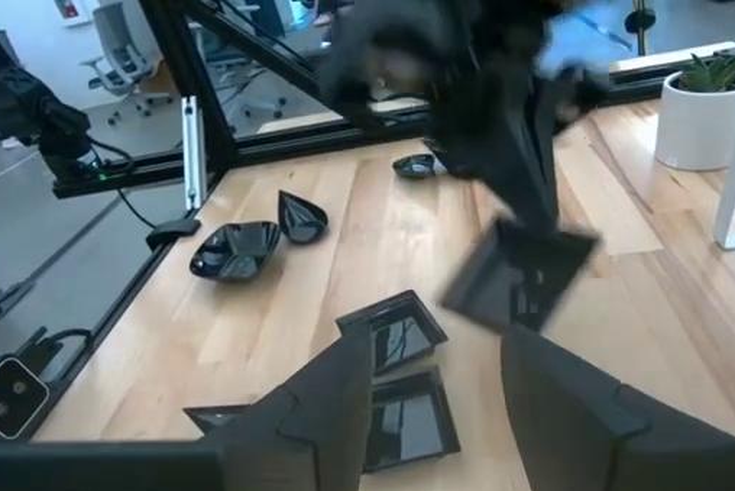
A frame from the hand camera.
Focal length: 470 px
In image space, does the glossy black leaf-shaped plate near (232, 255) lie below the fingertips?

No.

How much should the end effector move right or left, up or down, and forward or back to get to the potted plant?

26.5 centimeters to the right, then 5.4 centimeters up, then 35.0 centimeters forward.

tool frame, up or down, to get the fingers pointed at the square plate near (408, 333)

Down.

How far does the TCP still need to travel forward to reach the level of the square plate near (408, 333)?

Roughly 19.1 centimeters.

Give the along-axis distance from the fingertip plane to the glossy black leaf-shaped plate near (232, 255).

Roughly 31.9 centimeters.

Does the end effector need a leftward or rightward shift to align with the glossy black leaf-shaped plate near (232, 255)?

Left.

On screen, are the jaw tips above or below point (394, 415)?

Above.

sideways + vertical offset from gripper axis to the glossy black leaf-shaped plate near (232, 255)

16.6 centimeters to the left, then 9.2 centimeters down.

